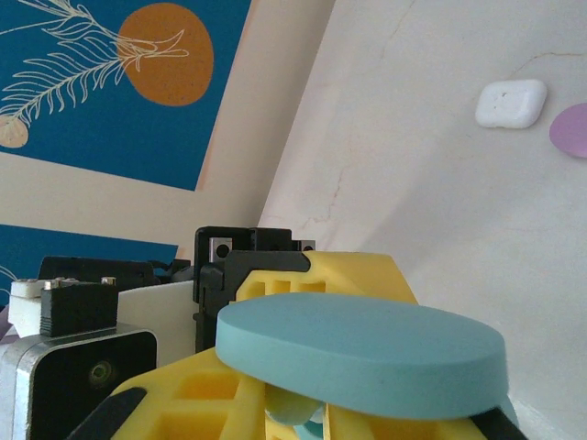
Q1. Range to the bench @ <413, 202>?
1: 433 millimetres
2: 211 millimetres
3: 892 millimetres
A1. 1

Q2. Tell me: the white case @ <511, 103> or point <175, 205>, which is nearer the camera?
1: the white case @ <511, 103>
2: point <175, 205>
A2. 1

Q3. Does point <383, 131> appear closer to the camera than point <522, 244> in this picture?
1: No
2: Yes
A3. 1

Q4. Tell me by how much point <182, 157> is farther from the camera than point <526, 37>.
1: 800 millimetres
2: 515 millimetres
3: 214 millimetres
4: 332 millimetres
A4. 4

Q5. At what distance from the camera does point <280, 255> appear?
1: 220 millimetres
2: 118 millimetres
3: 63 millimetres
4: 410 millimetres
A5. 2

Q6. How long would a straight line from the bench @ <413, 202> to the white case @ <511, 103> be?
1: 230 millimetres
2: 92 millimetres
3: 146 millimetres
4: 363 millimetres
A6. 3

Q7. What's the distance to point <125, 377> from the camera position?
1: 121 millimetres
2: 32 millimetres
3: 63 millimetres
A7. 1

